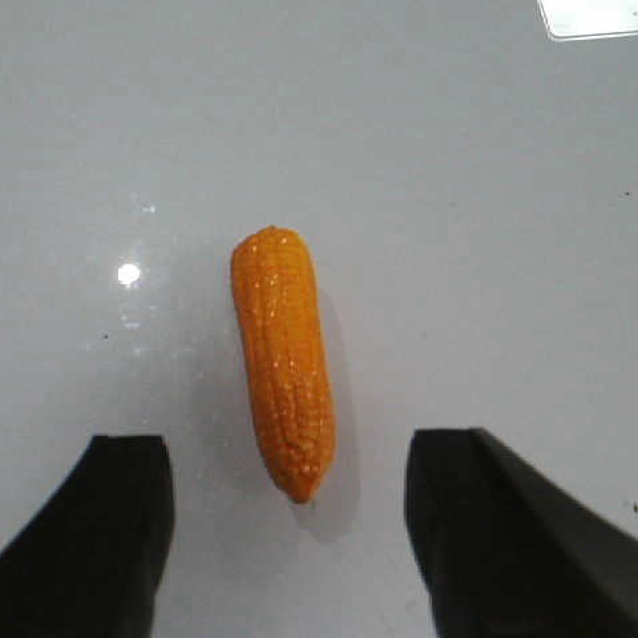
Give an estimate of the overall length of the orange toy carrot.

13.6 centimetres

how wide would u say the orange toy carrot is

3.8 centimetres

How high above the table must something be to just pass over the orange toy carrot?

4.4 centimetres

